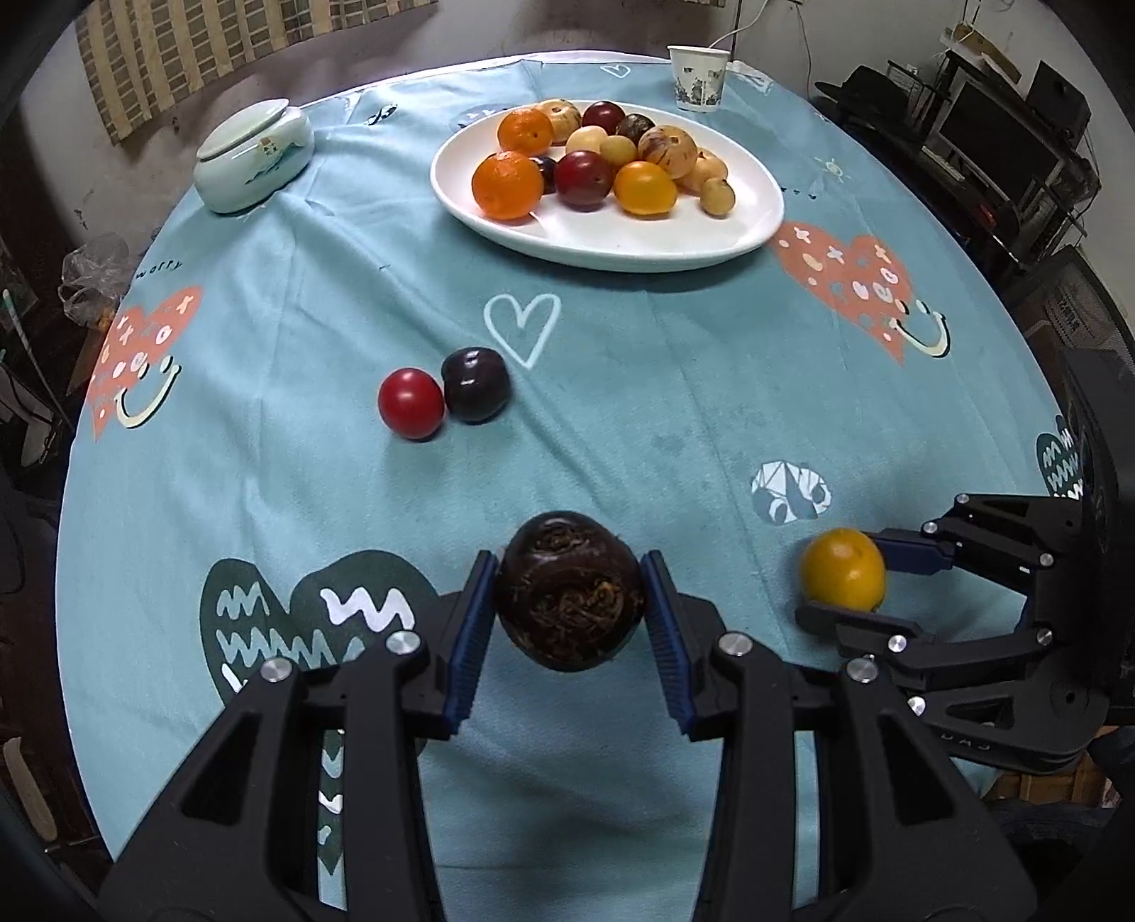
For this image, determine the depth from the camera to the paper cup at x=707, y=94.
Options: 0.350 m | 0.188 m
0.350 m
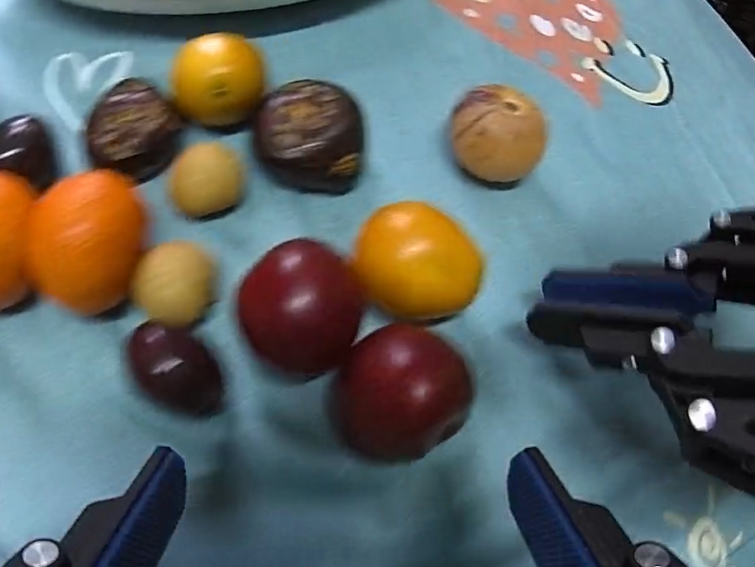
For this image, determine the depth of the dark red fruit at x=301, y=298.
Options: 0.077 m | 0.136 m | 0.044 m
0.136 m
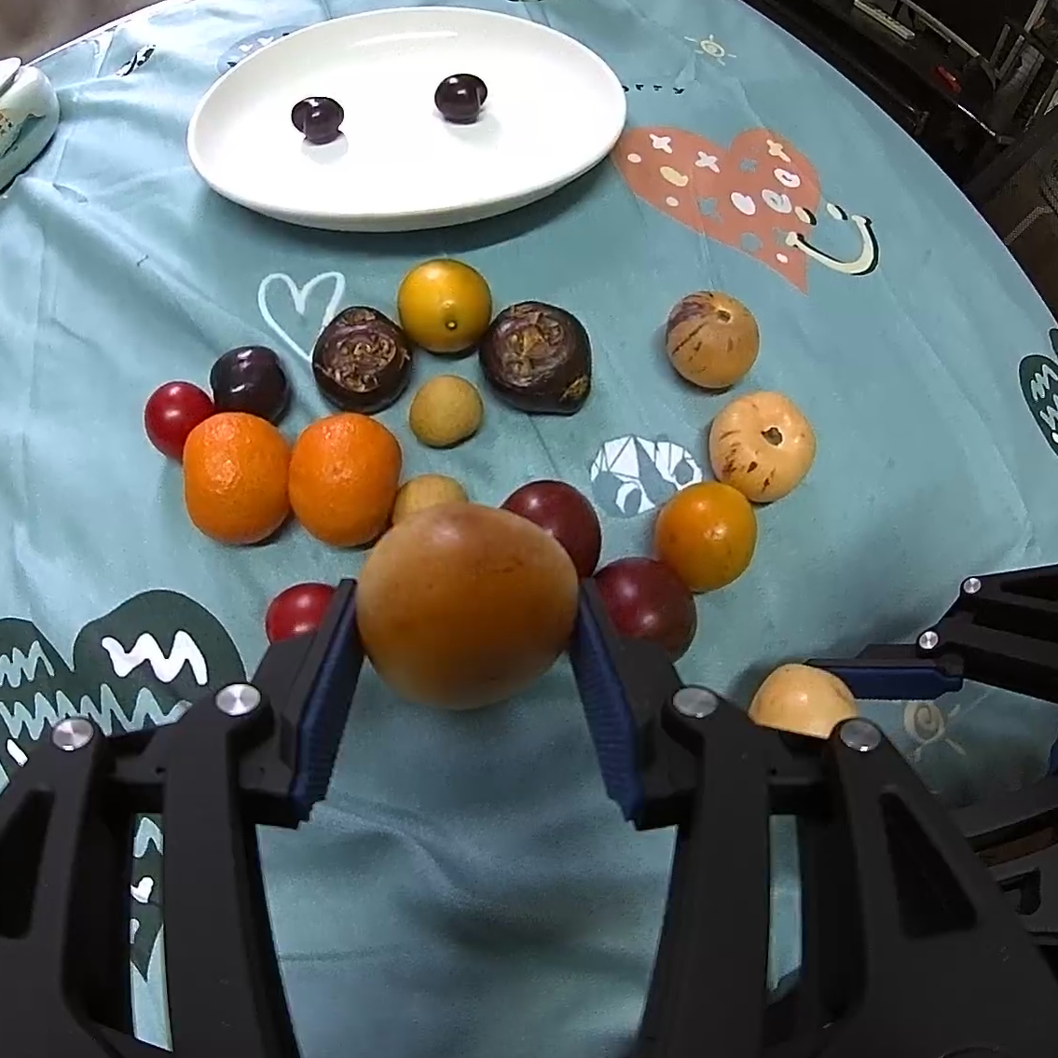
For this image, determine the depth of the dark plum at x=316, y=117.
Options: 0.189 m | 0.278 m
0.278 m
